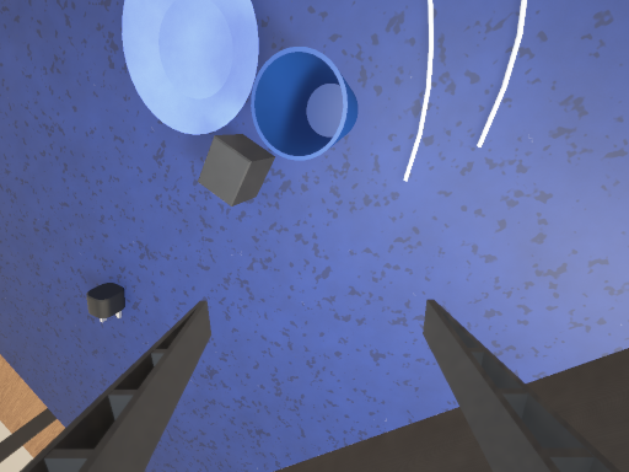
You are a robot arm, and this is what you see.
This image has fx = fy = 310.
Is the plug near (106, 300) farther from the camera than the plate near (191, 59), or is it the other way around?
The plug.
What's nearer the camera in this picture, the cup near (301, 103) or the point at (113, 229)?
The cup near (301, 103).
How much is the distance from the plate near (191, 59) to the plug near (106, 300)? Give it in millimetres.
Around 352 mm.
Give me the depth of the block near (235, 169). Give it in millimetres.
Around 287 mm.
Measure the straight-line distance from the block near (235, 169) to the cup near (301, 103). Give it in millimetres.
Around 85 mm.
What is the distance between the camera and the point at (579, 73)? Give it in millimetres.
Around 220 mm.
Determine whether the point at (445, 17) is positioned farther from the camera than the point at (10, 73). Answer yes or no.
No.
